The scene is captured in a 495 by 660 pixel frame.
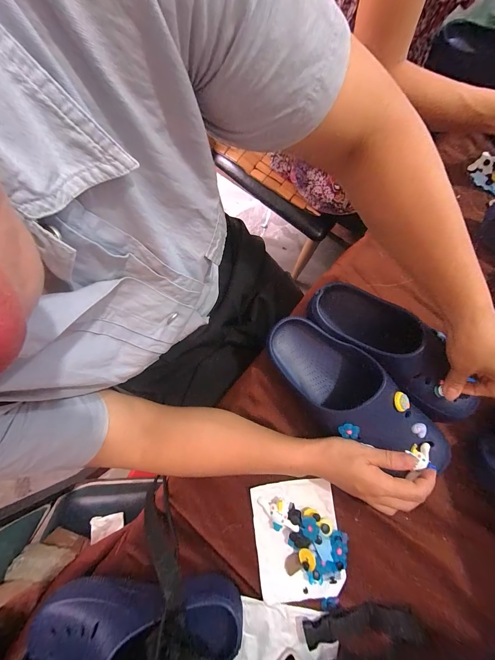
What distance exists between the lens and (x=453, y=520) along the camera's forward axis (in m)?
0.363

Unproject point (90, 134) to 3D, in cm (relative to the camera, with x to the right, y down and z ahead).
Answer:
(-8.1, -10.1, 13.1)

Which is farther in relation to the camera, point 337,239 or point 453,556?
point 337,239

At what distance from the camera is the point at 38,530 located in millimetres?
486

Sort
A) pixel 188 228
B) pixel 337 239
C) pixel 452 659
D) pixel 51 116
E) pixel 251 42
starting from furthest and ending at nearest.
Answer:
1. pixel 337 239
2. pixel 452 659
3. pixel 188 228
4. pixel 251 42
5. pixel 51 116

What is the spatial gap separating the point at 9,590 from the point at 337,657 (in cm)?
50.3

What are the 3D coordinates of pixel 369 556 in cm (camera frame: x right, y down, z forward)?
(17.5, 32.5, 36.5)

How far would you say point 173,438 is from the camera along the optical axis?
338 millimetres

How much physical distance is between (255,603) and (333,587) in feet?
0.361

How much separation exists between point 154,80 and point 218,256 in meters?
0.171

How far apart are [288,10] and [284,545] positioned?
53.2 cm

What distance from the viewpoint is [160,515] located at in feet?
1.211

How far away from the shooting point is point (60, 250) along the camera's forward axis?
134 millimetres

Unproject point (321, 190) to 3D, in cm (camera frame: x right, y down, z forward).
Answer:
(16.7, -31.8, 57.7)

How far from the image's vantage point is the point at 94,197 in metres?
0.161

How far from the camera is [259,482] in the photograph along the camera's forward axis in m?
0.376

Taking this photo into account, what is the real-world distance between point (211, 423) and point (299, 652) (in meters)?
0.320

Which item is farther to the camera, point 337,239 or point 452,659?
point 337,239

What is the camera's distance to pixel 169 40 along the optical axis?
0.127 metres

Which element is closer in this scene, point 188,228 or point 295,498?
point 188,228

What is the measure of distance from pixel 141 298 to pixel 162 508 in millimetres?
325

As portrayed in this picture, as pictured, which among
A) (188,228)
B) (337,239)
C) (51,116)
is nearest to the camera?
(51,116)

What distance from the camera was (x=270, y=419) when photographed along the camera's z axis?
15.16 inches
